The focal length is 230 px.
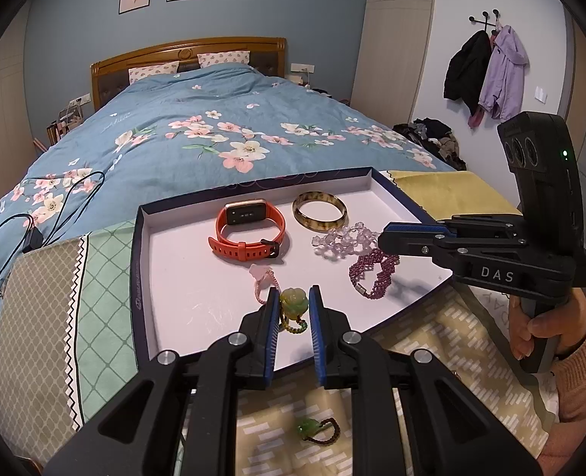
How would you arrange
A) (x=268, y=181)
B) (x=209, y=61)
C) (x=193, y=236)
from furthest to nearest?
(x=209, y=61) → (x=268, y=181) → (x=193, y=236)

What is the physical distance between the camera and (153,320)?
0.153 meters

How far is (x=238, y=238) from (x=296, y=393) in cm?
15.0

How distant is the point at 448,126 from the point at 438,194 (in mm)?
1597

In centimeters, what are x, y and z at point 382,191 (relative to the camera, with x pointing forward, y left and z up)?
(30.1, -12.3, 6.3)

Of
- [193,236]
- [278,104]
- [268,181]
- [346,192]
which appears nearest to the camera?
[193,236]

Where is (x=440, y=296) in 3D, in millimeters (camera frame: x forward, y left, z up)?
(197, -149, -60)

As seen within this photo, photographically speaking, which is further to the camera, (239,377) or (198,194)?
(198,194)

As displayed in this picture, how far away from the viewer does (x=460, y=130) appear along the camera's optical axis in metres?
1.272

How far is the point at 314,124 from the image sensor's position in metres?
0.834

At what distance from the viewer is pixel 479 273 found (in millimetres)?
97

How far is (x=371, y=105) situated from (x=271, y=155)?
2134 millimetres

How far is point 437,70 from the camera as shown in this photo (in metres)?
1.230

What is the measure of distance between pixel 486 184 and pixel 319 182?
1.562 feet

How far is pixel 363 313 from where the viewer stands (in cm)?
18.0

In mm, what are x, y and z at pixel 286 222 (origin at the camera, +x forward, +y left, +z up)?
(250, 7, 17)

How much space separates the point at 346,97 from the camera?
90.95 inches

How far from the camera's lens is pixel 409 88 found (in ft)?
5.126

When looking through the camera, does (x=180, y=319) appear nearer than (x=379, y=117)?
Yes

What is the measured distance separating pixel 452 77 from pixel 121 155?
6.263 ft

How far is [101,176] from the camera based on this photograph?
0.468 metres

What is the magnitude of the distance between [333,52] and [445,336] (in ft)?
8.739

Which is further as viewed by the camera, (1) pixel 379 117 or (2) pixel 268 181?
(1) pixel 379 117
